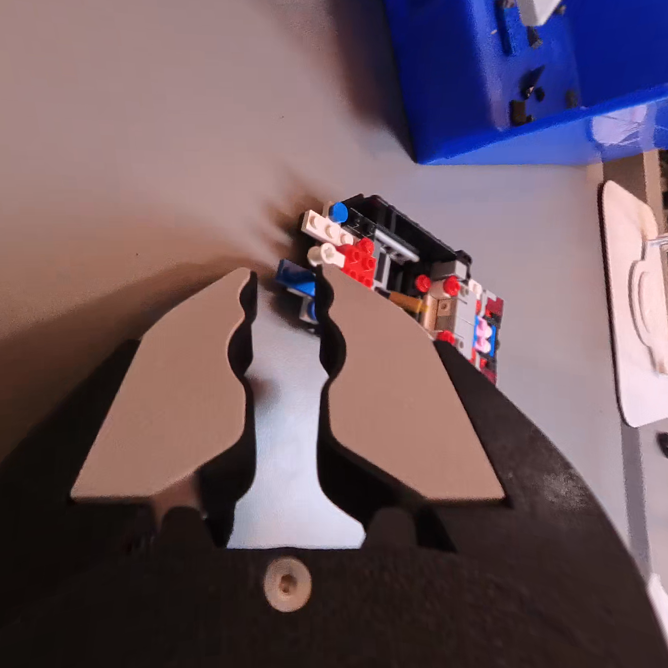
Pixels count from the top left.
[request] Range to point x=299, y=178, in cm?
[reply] 16.2 cm, roughly.
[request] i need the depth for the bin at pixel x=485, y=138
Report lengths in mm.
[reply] 169 mm from the camera.
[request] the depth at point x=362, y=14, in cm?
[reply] 19.2 cm, roughly.
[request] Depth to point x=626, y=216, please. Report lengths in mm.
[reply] It's 432 mm away.
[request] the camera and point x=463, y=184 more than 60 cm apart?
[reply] No.
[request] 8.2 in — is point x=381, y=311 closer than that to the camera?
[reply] Yes.
